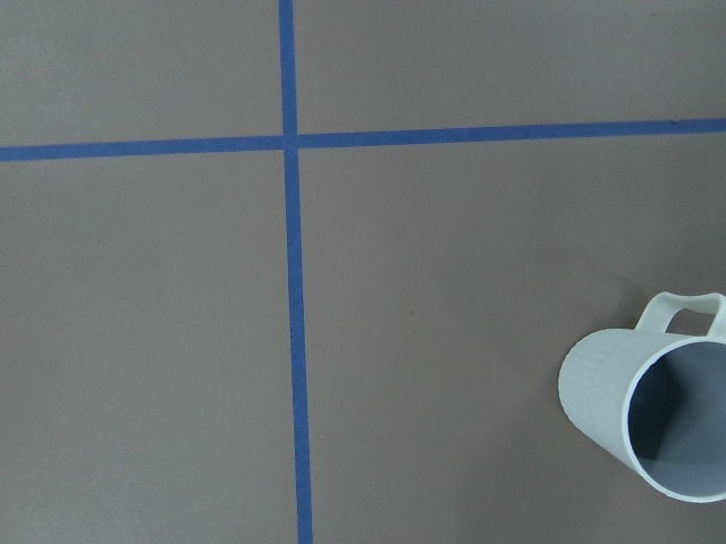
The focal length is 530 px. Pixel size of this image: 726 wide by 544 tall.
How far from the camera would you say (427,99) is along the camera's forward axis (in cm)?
35.9

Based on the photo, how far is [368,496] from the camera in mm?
352

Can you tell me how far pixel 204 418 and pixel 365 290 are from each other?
13.7 centimetres

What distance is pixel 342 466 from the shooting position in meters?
0.352

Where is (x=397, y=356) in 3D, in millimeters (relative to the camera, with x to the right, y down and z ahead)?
(23, 55, 354)

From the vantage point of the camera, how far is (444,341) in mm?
354

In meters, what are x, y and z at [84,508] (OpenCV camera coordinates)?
(-0.186, 0.156, 0.350)

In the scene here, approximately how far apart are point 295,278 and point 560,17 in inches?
10.04

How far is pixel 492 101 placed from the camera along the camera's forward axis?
0.359 m

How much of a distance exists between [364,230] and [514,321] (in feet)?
0.386

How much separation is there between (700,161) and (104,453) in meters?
0.448

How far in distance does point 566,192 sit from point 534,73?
8.4 cm

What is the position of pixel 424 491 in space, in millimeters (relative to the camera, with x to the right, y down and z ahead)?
(41, 144, 352)

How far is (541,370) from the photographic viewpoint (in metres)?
0.354

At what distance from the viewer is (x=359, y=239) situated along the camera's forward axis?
14.02 inches

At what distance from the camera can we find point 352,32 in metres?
0.360

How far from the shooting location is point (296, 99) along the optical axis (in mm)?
359

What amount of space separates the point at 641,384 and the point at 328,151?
0.260m
